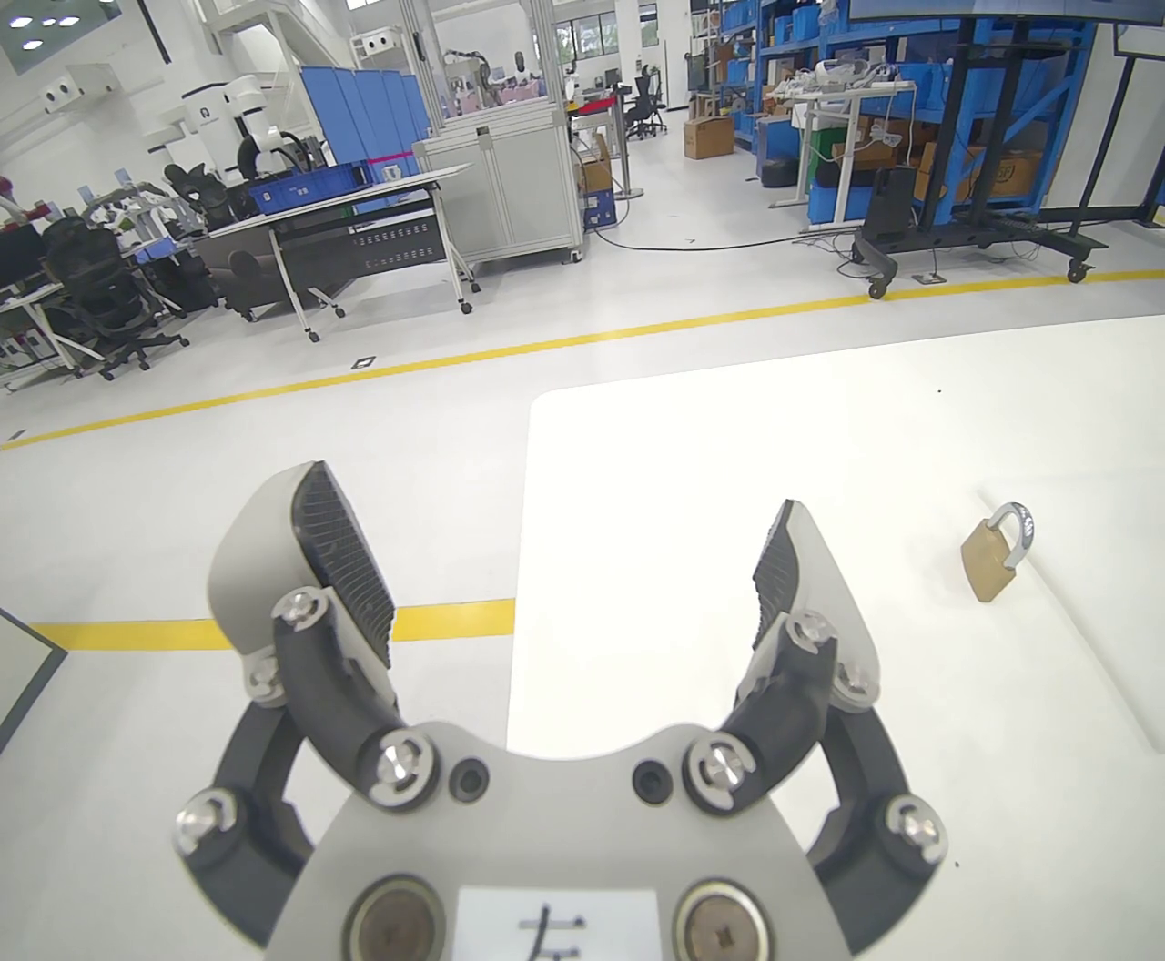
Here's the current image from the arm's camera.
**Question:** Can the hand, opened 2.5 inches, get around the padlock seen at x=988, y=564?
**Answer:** Yes

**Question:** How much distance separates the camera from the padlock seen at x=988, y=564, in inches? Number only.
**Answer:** 10

